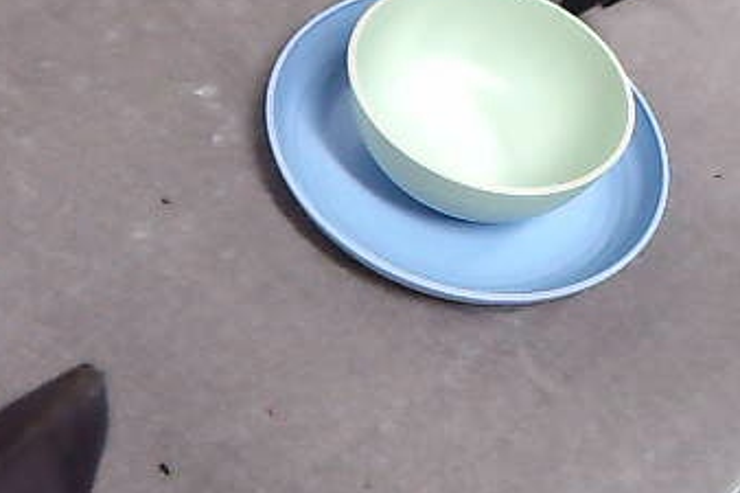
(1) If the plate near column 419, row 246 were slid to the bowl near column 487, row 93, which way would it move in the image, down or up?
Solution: up
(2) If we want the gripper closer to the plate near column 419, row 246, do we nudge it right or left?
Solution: left
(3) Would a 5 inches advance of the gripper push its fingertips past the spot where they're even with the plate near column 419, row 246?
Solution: nope
